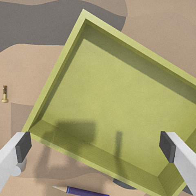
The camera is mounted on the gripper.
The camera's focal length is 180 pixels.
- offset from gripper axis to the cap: left by 10.0cm, down by 10.6cm
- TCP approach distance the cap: 10.2cm
